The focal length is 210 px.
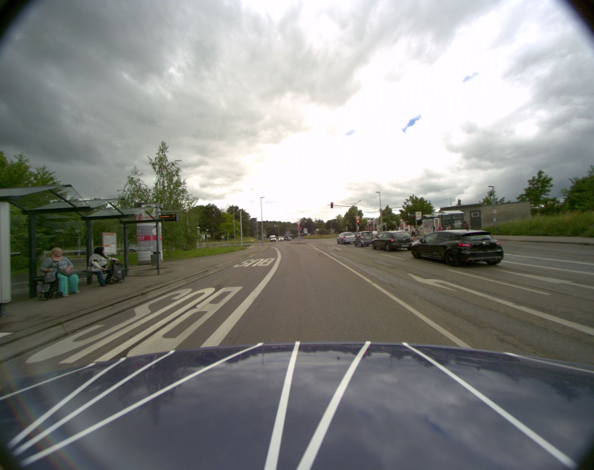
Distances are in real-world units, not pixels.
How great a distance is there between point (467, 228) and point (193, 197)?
35.4 metres

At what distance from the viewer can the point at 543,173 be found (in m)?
20.7

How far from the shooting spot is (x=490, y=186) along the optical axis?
21.4 metres

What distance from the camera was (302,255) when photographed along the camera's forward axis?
699 inches

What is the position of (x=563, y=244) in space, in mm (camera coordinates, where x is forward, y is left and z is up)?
(12051, -15319, -395)

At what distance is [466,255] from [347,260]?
6.13 m

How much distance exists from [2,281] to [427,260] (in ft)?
46.1

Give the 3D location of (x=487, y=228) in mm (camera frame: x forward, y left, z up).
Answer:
(22172, -20132, 898)

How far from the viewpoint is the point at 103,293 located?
6502mm

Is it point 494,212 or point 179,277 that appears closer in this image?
point 179,277

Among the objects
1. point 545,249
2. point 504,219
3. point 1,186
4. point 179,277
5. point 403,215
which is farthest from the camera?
point 403,215

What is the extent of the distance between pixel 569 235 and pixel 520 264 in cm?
1131

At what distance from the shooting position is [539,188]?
67.5 feet

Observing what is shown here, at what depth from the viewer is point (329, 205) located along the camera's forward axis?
113 feet

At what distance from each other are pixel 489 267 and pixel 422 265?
2252mm

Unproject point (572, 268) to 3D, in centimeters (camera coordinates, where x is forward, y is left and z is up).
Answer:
(724, -951, -107)

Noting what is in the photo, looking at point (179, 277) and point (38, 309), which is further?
point (179, 277)

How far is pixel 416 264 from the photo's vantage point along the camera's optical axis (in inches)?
388

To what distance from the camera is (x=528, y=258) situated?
9.35 metres

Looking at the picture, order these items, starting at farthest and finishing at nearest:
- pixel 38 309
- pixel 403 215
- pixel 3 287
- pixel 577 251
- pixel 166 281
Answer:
pixel 403 215, pixel 577 251, pixel 166 281, pixel 38 309, pixel 3 287

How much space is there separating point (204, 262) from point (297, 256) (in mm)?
6993

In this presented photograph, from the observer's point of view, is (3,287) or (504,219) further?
(504,219)

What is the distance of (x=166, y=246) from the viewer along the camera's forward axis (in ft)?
58.1
